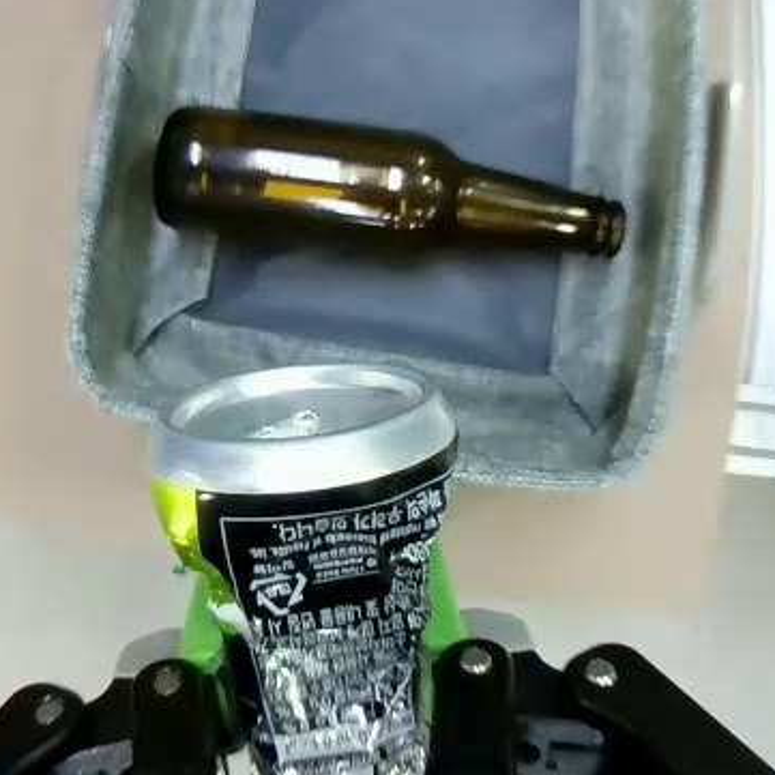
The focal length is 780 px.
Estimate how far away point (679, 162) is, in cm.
26.3
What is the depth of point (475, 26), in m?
0.330
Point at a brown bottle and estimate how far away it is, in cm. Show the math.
Pixel: (387, 194)
Edges: (386, 238), (396, 131)
Size in pixels = √((396 - 386)² + (238 - 131)²) = 107 px
Real size ≈ 4.4 cm
Depth = focal length × real size / size in pixels = 780 × 4.4 / 107 = 32.1 cm
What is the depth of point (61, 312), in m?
0.374
